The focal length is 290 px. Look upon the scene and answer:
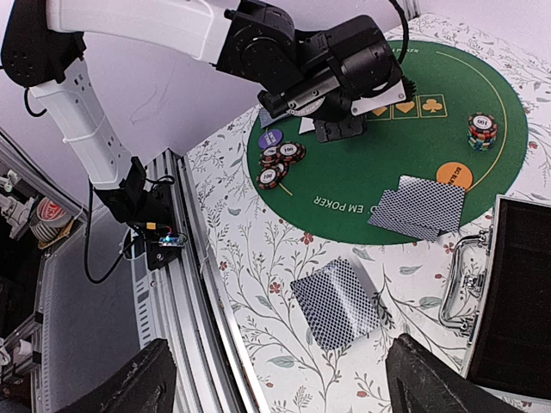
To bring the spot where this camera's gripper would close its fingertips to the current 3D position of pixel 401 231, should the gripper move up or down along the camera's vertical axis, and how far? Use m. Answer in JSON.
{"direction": "up", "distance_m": 0.022}

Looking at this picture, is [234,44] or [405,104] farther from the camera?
[405,104]

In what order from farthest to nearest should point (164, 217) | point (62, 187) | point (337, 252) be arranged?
point (62, 187), point (164, 217), point (337, 252)

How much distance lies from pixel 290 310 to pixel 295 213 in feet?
0.438

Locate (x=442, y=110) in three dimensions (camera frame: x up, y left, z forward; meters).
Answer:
(0.147, -0.257, 0.392)

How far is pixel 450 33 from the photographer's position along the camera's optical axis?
48.9cm

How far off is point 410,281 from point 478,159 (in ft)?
0.627

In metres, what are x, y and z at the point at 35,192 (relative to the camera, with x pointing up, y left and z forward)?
(0.059, 1.126, 1.048)

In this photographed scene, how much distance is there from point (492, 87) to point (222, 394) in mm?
607

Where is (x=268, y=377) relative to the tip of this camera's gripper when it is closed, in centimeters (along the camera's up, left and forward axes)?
(-14.5, 1.2, 20.3)

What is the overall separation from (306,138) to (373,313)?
0.307 metres

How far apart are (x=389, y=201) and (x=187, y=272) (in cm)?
31.1

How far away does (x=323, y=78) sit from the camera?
26.0 cm

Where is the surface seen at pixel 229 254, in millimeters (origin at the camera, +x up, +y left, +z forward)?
(-71, 69, 417)

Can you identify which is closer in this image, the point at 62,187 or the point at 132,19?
the point at 132,19

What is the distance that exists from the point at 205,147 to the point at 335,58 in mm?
410

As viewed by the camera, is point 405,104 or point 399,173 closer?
point 399,173

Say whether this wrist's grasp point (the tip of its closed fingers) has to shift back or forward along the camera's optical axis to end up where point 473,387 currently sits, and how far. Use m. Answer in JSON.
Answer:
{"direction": "back", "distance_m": 0.040}

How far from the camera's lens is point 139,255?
499 mm

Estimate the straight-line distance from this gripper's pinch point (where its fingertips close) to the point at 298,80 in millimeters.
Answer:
226

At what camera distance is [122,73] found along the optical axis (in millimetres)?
510

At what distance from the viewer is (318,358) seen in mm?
288

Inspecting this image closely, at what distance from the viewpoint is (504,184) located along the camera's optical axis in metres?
0.291

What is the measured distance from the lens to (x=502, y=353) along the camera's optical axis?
0.191 meters

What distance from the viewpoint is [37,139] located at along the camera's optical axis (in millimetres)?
502

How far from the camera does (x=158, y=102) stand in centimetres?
58.6

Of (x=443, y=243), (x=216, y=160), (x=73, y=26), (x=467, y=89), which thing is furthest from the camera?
(x=216, y=160)
